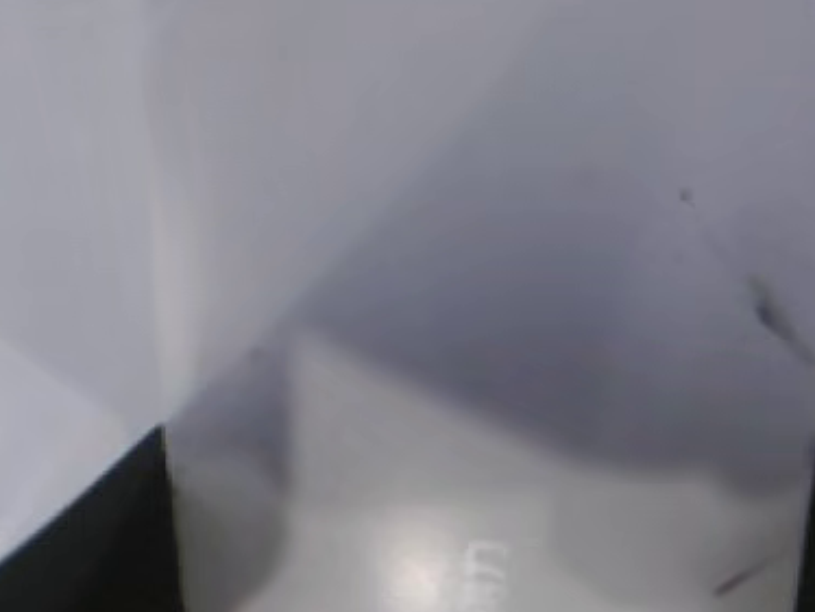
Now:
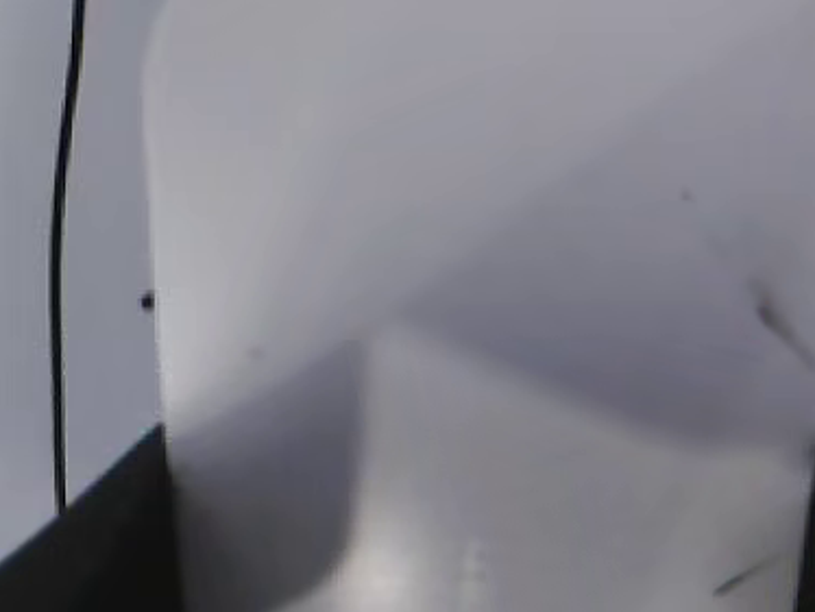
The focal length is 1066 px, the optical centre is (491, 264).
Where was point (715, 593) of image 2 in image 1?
moved
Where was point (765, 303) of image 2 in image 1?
moved
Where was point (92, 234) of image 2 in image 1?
out of view
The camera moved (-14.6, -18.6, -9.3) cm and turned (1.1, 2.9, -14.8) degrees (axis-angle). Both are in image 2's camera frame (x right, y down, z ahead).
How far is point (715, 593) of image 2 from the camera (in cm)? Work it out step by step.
Match in image 1: it moved, so can't triangulate
Depth by eye: about 10.2 cm
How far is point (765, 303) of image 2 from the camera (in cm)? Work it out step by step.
Match in image 1: it moved, so can't triangulate
Depth by eye: about 9.4 cm
